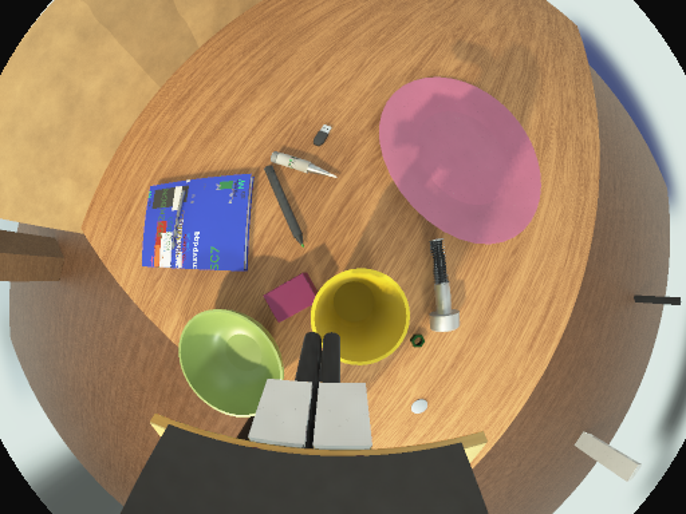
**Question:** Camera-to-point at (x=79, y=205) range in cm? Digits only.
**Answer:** 26.7

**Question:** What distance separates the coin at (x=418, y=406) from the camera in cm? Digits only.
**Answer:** 28.0

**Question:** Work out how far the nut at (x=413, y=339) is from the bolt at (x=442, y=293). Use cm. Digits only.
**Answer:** 6.8

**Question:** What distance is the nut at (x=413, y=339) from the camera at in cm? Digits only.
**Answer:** 27.9

